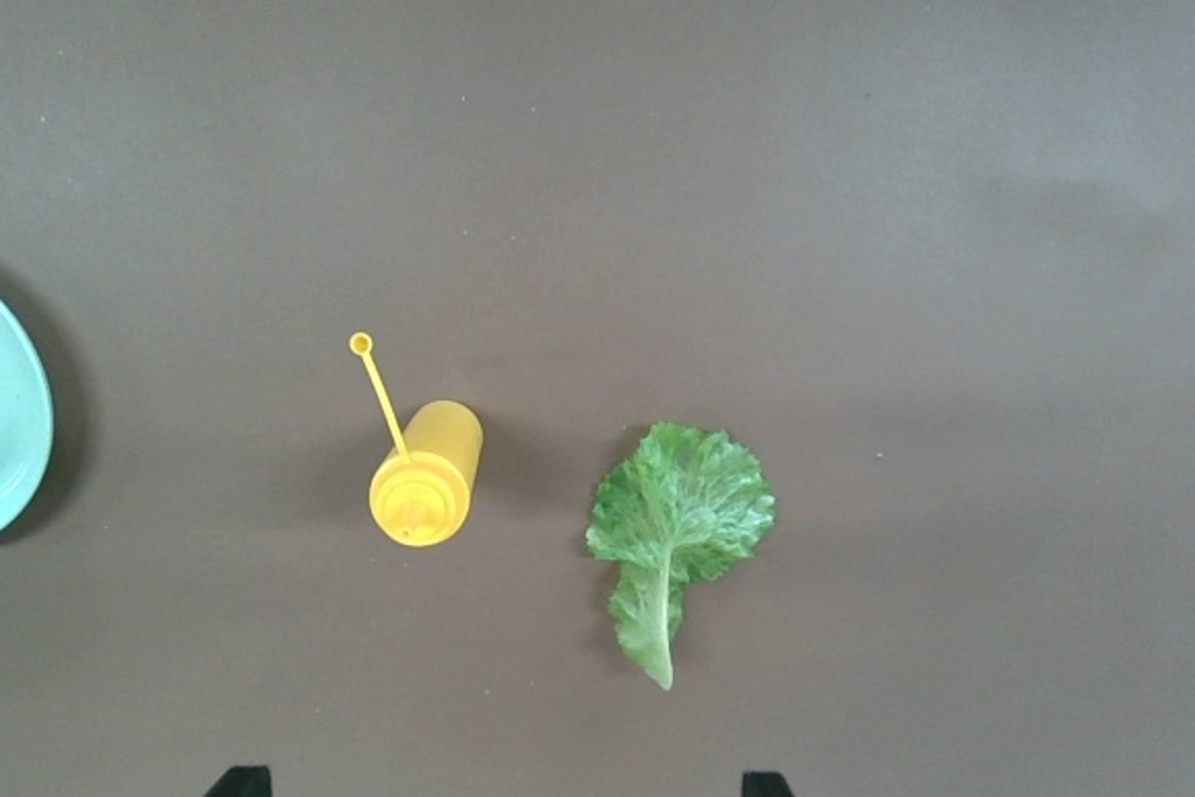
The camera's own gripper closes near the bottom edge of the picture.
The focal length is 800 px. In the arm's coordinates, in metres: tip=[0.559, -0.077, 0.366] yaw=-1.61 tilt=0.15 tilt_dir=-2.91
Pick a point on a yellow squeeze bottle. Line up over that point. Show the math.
Yellow squeeze bottle: pixel (422, 486)
Spot straight below the gripper: (520, 444)
Gap right in the image ≈ -0.043 m
Gap up in the image ≈ 0.011 m (measured in the arm's xy plane; from this camera angle, the point appears below the landing spot)
Image right, in the arm's axes = (cos(yaw), sin(yaw)) = (cos(-1.61), sin(-1.61)) = (-0.039, -0.999)
Image up, in the arm's axes = (-sin(yaw), cos(yaw)) = (0.999, -0.039)
Move = gap right · image right + gap up · image up = -0.043 · (-0.039, -0.999) + 0.011 · (0.999, -0.039) = (0.013, 0.043) m
Goal = tip + move = (0.559, -0.077) + (0.013, 0.043) = (0.572, -0.034) m
Distance to move = √(0.013² + 0.043²) = 0.045 m
Lined up before moving (within 0.02 m)? 0.045 ≥ 0.02, so no
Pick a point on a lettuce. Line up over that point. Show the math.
Lettuce: pixel (682, 506)
Spot straight below the gripper: (520, 444)
Gap right in the image ≈ 0.103 m
Gap up in the image ≈ -0.039 m
Image right, in the arm's axes = (cos(yaw), sin(yaw)) = (cos(-1.61), sin(-1.61)) = (-0.039, -0.999)
Image up, in the arm's axes = (-sin(yaw), cos(yaw)) = (0.999, -0.039)
Move = gap right · image right + gap up · image up = 0.103 · (-0.039, -0.999) + (-0.039) · (0.999, -0.039) = (-0.043, -0.101) m
Goal = tip + move = (0.559, -0.077) + (-0.043, -0.101) = (0.516, -0.178) m
Distance to move = √((-0.043)² + (-0.101)²) = 0.110 m
Lined up before moving (within 0.02 m)? 0.110 ≥ 0.02, so no
